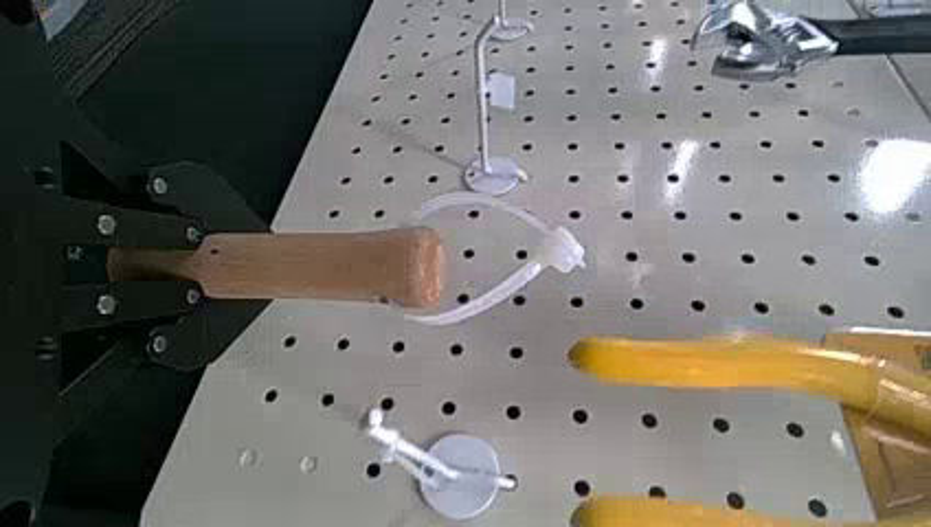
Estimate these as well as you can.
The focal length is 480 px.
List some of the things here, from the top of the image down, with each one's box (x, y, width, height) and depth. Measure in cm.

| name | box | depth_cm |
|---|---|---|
| white metal hook | [492, 0, 42, 42] | 39.2 |
| adjustable wrench | [692, 0, 239, 81] | 19.9 |
| white metal hook | [463, 15, 66, 180] | 29.2 |
| yellow handled tool | [571, 338, 360, 99] | 11.5 |
| white metal hook | [364, 408, 152, 82] | 19.7 |

